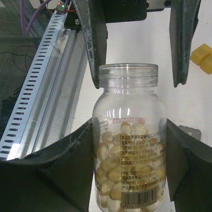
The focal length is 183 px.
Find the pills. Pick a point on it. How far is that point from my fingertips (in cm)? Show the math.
Where the fingertips would meet: pixel (130, 122), depth: about 14.9 cm
Pills: pixel (122, 170), depth: about 10.5 cm
Forward = object depth - fingertip depth = 10.5 - 14.9 = -4.4 cm
Right of the fingertips: about -0.4 cm
Down from the fingertips: about 2.3 cm
Total distance = sqrt(forward^2 + right^2 + down^2) = sqrt((-4.4)^2 + (-0.4)^2 + 2.3^2) = 5.0 cm
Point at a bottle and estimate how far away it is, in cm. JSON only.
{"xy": [129, 128], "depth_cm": 10.4}
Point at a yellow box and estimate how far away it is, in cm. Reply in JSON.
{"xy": [208, 59], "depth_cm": 37.3}
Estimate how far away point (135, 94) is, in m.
0.107
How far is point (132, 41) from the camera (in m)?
0.427
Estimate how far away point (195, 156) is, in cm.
7.4
